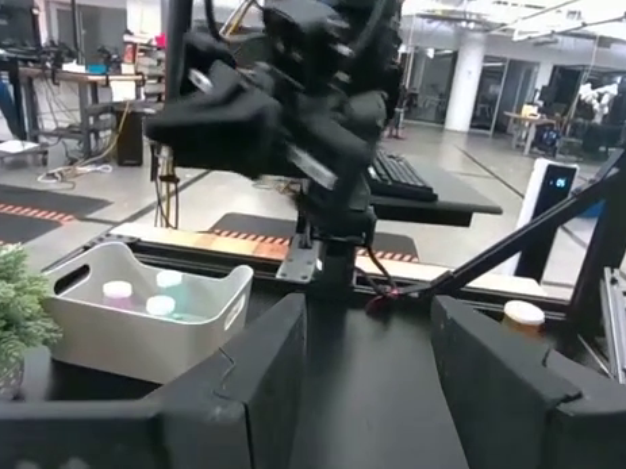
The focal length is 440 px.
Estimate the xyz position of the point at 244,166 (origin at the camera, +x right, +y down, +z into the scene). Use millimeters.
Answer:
(-47, -46, 302)

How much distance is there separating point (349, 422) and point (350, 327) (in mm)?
163

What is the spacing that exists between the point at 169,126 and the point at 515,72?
5126 mm

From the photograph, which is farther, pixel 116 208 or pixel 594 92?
pixel 594 92

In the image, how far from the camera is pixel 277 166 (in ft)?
0.99

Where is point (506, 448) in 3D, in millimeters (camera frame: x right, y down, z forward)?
(31, 34, 69)

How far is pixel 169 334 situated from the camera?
15.66 inches

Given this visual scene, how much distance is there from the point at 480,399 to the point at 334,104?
0.28m

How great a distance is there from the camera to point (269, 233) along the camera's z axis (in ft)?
9.83

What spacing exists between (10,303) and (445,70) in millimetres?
4870

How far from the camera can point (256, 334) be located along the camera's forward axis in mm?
81

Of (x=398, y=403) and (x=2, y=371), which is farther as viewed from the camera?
(x=398, y=403)

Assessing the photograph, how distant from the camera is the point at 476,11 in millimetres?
4413

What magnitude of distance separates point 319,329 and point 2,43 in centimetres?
399.6

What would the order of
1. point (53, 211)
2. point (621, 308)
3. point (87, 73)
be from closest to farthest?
point (621, 308) < point (53, 211) < point (87, 73)

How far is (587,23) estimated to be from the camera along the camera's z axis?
430.9 cm

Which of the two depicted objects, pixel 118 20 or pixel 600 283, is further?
pixel 118 20

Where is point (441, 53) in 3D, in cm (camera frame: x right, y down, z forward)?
(134.5, -189.6, 452.2)

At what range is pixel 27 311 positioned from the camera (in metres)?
0.35

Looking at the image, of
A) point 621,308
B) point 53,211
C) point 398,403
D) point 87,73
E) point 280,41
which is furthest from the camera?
point 87,73

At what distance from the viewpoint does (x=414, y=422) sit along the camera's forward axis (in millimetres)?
412

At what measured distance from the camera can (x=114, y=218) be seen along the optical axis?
9.624ft

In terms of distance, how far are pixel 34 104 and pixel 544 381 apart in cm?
453.1
